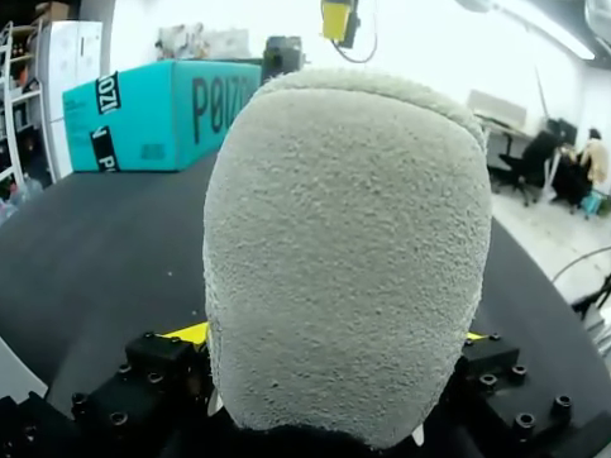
### What depth would a depth sensor at the camera report for pixel (511, 48), in feet?
That's 6.8 feet.

### Estimate depth: pixel (162, 117). In feet, please.
1.0 feet.

### Estimate the real-world distance between pixel (516, 206) and pixel (162, 117). In feet, please.
Around 10.4 feet, point to point.

### From the viewpoint of this shot, is pixel (521, 182) under 5 feet away? Reply YES or NO.
NO.

### Please tell me the depth of pixel (152, 60) as seen from the camera. In feet, please.
Estimated at 8.3 feet.

### What depth does the camera see pixel (526, 57) at, in feet?
Pixel (526, 57) sits about 6.8 feet away.

### how far is it pixel (511, 48) to pixel (521, 182)
In feet, please.
Somewhere around 6.1 feet.

